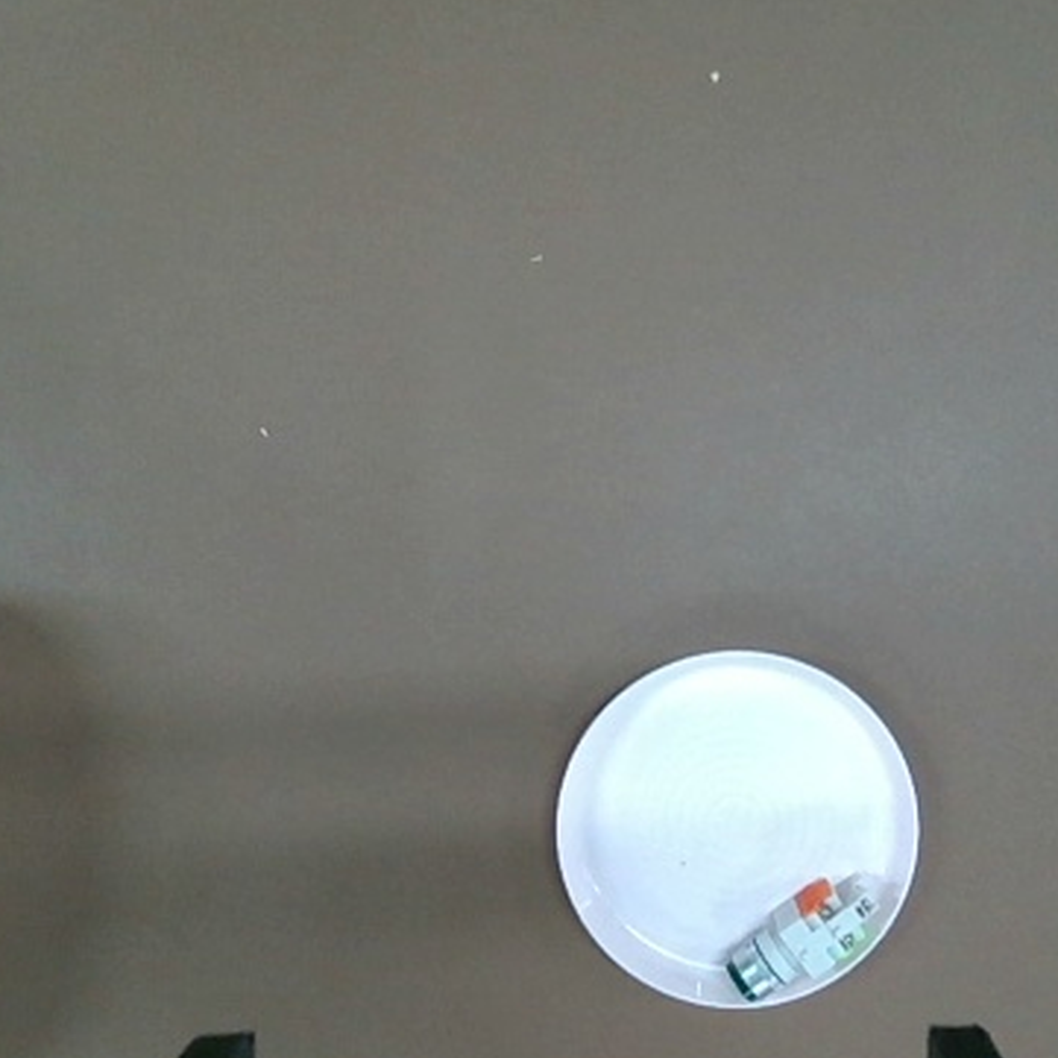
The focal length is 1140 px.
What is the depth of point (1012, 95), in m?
0.572
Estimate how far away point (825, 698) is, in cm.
58.0
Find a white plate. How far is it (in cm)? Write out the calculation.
Position in the image: (737, 778)
Edges: (558, 829), (915, 829)
Apparent size = 915 - 558 = 357 px
Physical size ≈ 18.3 cm
Distance = focal length × physical size / apparent size = 1140 × 18.3 / 357 = 58.4 cm
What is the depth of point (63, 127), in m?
0.580
